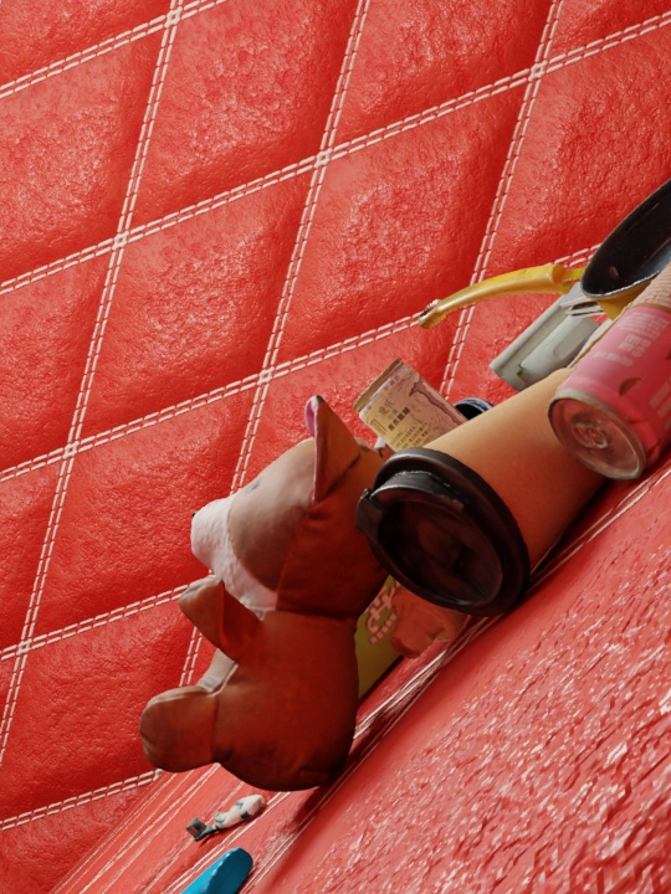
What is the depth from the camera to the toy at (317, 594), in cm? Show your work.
Edge pixels: (317, 396), (192, 769)
Real size across the view ~ 21.0 cm
Apparent size = sqrt((317 - 192)**2 + (769 - 396)**2) = 393 px
Focal length ~ 1140 px
Depth = focal length * real size / apparent size = 1140 * 21.0 / 393 = 60.9 cm
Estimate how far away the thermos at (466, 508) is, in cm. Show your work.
Edge pixels: (382, 566), (583, 465)
Real size across the view ~ 11.4 cm
Apparent size = sqrt((583 - 382)**2 + (566 - 465)**2) = 225 px
Depth = focal length * real size / apparent size = 1140 * 11.4 / 225 = 57.8 cm
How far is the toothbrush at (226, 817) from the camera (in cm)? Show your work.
Edge pixels: (188, 833), (265, 799)
Real size across the view ~ 6.0 cm
Apparent size = sqrt((265 - 188)**2 + (833 - 799)**2) = 84 px
Depth = focal length * real size / apparent size = 1140 * 6.0 / 84 = 81.4 cm
